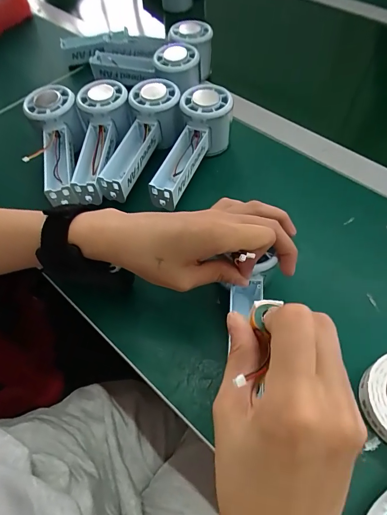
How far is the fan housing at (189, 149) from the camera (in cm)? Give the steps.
Endpoints: (218, 85), (171, 211)
Actual span ≈ 14.2 cm
Span in the image = √((218 - 171)² + (211 - 85)²) = 134 px
Focal length ≈ 360 px
Distance = focal length × actual span / span in the image = 360 × 14.2 / 134 = 38.1 cm
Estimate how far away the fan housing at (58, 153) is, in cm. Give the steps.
Endpoints: (45, 85), (75, 203)
Actual span ≈ 13.2 cm
Span in the image = √((75 - 45)² + (203 - 85)²) = 122 px
Distance = focal length × actual span / span in the image = 360 × 13.2 / 122 = 39.0 cm
